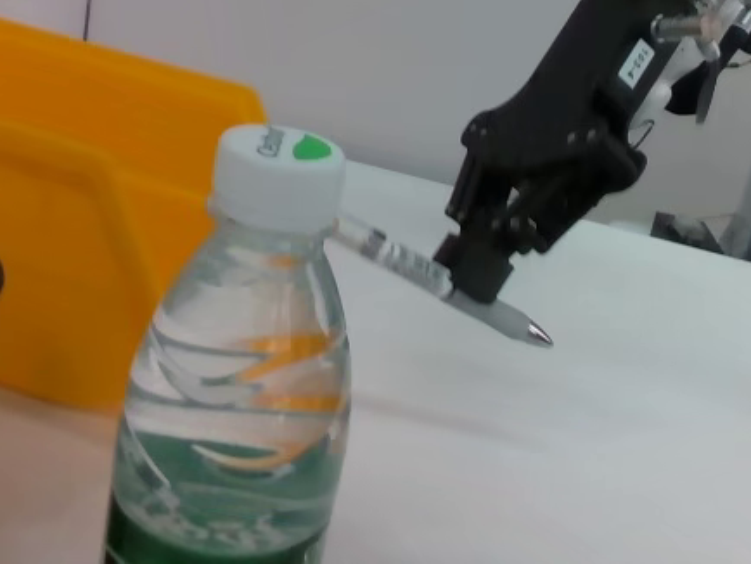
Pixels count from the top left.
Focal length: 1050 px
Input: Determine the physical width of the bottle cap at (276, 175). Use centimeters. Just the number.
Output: 3.0
